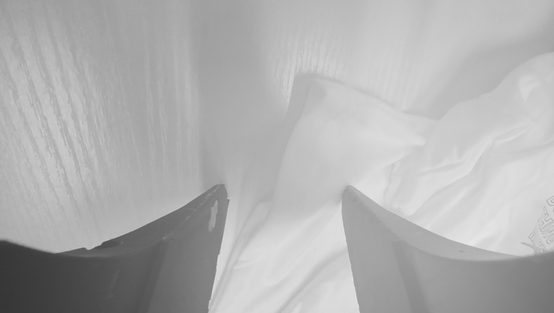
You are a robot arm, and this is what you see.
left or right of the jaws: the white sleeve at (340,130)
Right!
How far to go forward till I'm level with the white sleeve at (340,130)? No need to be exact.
Estimated 26 millimetres.
